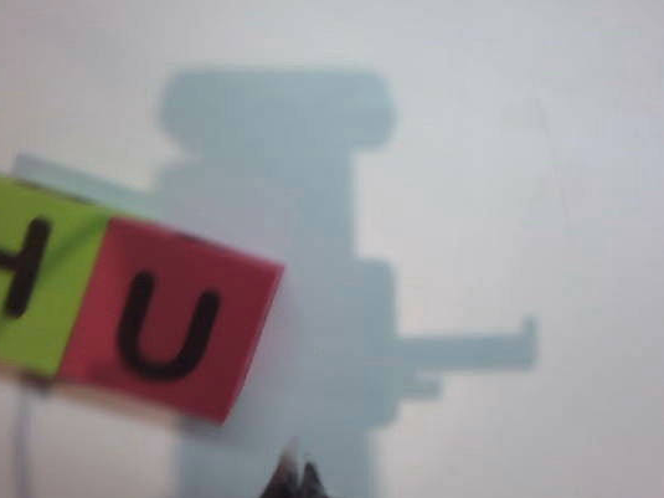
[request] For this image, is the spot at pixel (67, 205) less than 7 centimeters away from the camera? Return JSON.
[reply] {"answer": false}
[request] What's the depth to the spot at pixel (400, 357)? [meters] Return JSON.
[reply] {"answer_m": 0.220}
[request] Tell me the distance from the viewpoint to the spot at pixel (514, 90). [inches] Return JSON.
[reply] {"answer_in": 8.7}
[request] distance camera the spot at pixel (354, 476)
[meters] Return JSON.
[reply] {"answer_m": 0.220}
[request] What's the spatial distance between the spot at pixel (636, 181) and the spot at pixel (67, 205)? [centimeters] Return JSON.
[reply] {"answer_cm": 20.7}
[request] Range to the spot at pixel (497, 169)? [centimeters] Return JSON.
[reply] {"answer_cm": 22.0}
